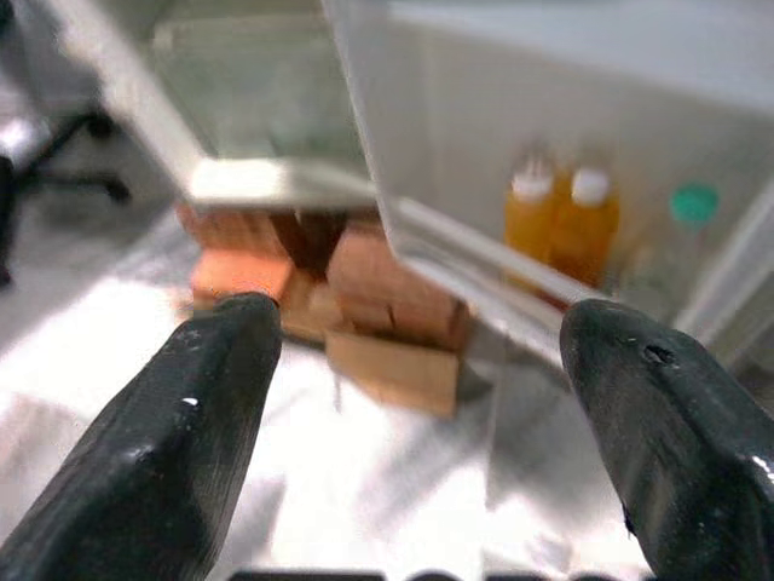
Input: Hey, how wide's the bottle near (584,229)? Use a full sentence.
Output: Edge to edge, the bottle near (584,229) spans 5.2 cm.
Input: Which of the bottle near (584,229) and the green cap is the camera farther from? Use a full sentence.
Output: Of the bottle near (584,229) and the green cap, the one with the larger depth is the bottle.
